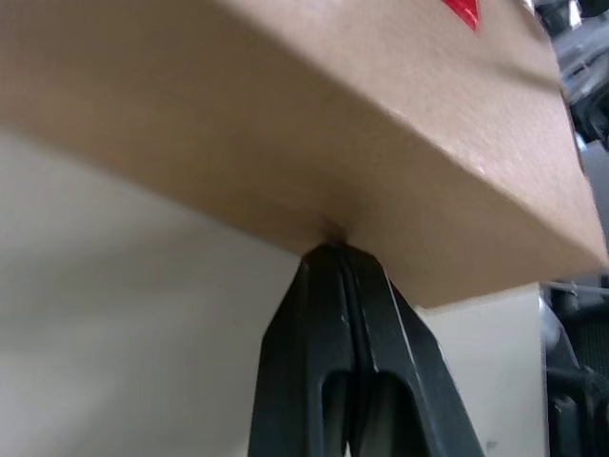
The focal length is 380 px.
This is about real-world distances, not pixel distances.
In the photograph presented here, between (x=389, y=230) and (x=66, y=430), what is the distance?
0.241 feet

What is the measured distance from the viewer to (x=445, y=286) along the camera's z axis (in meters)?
0.10

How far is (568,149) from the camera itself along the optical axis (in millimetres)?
102

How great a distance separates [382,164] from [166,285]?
0.05m

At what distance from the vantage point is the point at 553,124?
104 millimetres

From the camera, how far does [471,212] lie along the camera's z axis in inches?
2.81

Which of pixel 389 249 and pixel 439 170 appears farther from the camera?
pixel 389 249

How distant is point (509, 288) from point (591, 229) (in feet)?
0.07

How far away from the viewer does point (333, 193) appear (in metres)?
0.07

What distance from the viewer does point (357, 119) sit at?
0.06m

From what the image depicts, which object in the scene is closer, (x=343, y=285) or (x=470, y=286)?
(x=343, y=285)

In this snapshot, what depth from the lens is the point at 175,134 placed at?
2.56 inches

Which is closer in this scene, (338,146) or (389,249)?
(338,146)

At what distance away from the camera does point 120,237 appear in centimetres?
8.0

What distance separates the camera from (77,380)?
0.07 meters

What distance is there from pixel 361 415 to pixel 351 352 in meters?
0.01

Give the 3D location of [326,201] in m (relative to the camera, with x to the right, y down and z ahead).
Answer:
(0.005, -0.006, 0.077)

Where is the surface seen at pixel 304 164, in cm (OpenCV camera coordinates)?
(0.0, -1.1, 6.6)

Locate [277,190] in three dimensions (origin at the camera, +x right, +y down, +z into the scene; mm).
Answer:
(-5, -8, 77)

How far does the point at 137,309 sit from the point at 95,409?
2.0 centimetres
